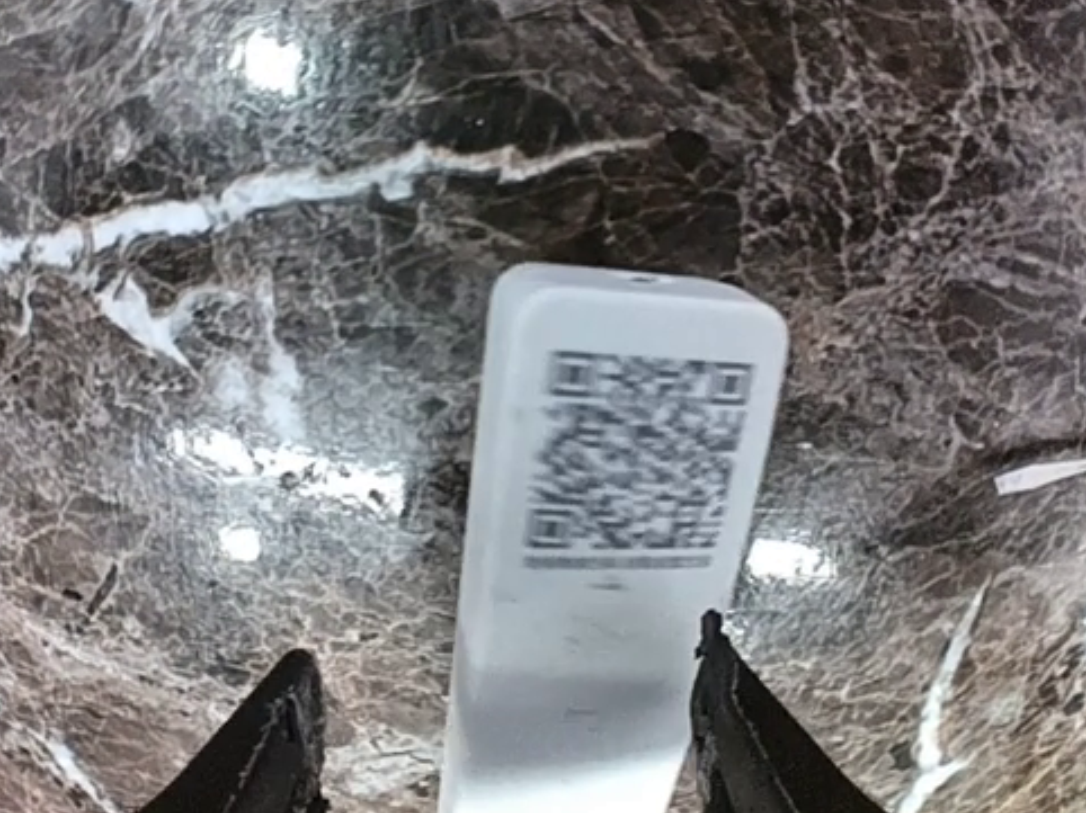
Question: Would the QR-code label make it through a 0.4 inches-wide passage?
[A] No [B] Yes
Answer: [A]

Question: Tell me the distance between the camera and the white remote at (627, 383).
[A] 14.5 inches [B] 7.2 inches [C] 3.6 inches
Answer: [C]

Question: What distance separates the QR-code label from the camera?
[A] 3.6 inches [B] 7.2 inches
Answer: [A]

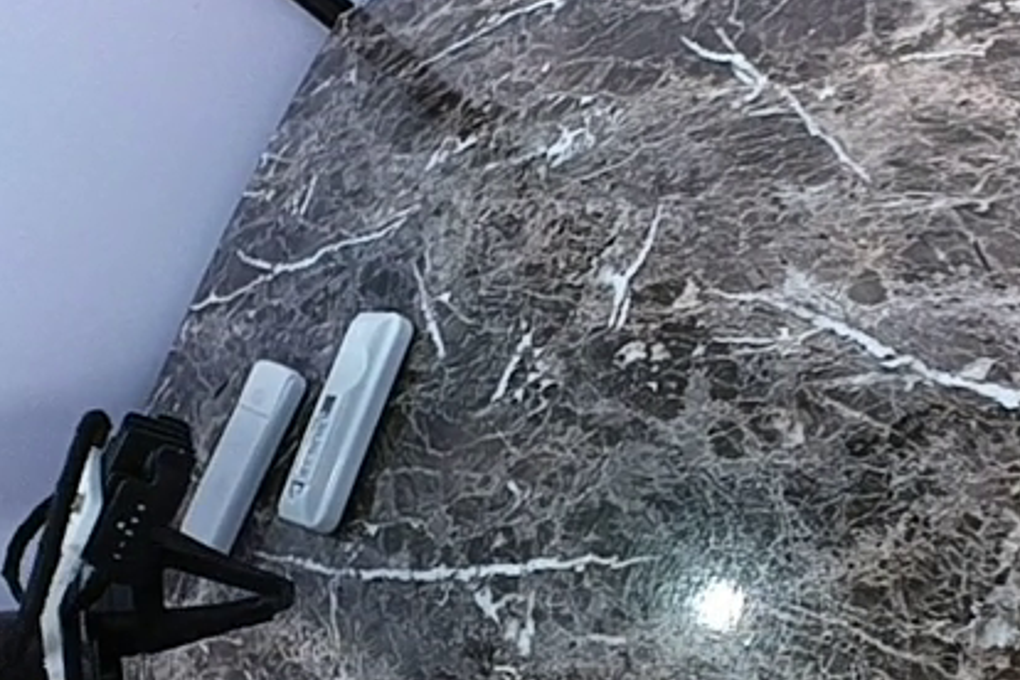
Question: Tell me the distance between the camera and the remote at (358, 385).
[A] 31.5 inches [B] 18.4 inches
Answer: [B]

